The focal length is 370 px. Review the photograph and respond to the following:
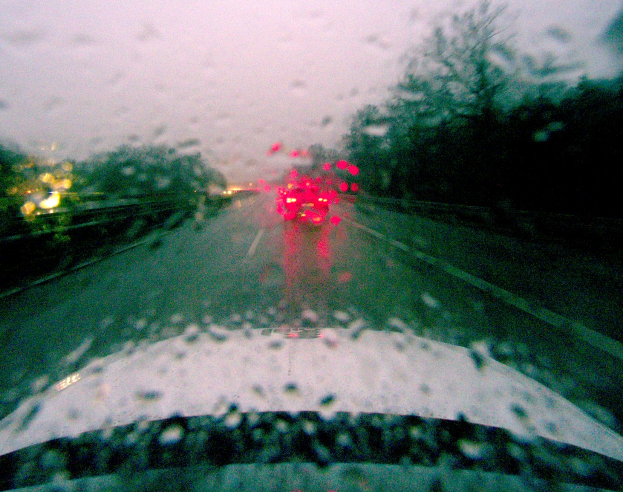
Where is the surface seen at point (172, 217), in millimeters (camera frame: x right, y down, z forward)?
(-6904, -1406, 17853)

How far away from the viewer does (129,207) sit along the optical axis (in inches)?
568

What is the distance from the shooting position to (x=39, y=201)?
28.7 ft

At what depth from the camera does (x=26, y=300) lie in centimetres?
510

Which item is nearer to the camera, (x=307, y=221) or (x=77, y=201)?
(x=77, y=201)

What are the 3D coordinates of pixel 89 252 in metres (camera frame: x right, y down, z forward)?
(-5.83, 0.17, 9.38)

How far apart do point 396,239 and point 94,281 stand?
7693 mm

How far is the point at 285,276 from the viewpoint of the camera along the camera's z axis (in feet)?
21.9

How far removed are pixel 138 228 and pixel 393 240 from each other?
30.0 feet

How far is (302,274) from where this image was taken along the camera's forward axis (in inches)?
259

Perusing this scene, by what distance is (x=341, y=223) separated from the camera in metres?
13.9

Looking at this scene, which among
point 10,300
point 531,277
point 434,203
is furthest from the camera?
point 434,203

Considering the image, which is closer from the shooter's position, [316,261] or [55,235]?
[316,261]

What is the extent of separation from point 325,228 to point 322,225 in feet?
0.56

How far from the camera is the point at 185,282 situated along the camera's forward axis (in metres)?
6.08

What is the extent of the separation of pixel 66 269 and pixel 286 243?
7.81 metres

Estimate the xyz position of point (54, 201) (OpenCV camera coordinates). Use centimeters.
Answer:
(-699, -117, 946)

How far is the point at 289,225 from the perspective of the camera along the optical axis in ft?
45.1

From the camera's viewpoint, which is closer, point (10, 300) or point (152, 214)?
point (10, 300)

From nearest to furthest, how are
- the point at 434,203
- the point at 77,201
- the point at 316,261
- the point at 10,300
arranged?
the point at 10,300, the point at 316,261, the point at 77,201, the point at 434,203

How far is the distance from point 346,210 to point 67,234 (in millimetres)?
9041

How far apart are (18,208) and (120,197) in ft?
16.7

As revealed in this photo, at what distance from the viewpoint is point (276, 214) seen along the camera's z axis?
45.1ft
